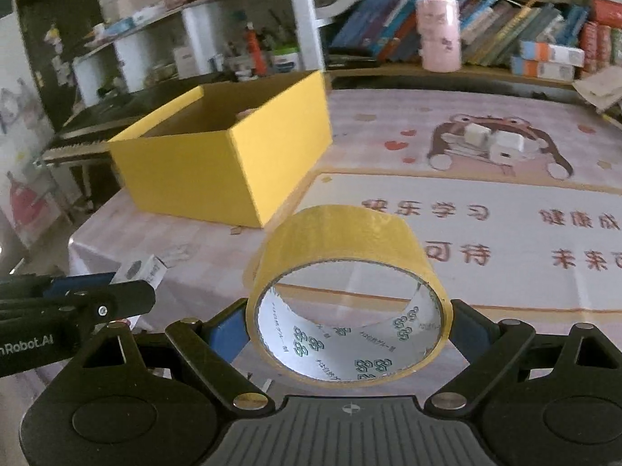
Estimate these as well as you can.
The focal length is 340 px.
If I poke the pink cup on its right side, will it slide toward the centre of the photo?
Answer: Yes
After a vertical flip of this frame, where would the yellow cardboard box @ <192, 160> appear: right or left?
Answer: Left
